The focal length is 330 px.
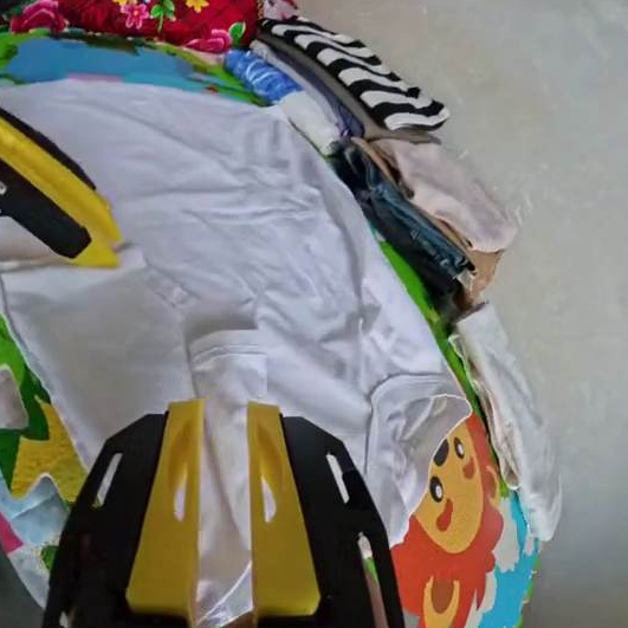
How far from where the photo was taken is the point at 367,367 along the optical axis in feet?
1.460

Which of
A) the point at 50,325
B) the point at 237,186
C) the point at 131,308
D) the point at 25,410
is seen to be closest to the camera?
the point at 25,410

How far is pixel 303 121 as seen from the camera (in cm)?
83.4

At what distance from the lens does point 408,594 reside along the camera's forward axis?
0.306 m

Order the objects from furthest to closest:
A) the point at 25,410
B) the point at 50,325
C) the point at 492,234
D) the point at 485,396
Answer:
the point at 492,234, the point at 485,396, the point at 50,325, the point at 25,410

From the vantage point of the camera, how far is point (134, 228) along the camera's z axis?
0.332m

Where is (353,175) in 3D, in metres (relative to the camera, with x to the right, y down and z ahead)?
(0.103, -0.330, 0.798)

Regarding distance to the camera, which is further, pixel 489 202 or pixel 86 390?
pixel 489 202

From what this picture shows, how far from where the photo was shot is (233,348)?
312mm

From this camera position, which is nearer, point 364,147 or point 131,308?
point 131,308

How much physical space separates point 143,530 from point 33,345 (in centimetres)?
23.4

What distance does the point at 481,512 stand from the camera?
1.648ft

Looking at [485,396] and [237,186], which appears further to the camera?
[485,396]

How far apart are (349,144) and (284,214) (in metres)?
0.413

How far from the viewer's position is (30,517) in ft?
0.472

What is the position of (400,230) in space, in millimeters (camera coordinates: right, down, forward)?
(199, -194, 773)

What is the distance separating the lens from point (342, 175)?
2.715 ft

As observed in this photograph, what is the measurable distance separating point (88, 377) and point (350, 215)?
0.505 metres

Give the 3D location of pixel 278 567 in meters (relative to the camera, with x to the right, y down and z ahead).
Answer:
(-0.005, 0.051, 0.055)

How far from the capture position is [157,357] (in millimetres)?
264

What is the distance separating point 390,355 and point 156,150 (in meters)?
0.453

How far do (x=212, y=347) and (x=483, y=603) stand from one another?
598mm

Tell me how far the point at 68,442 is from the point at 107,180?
1.047ft
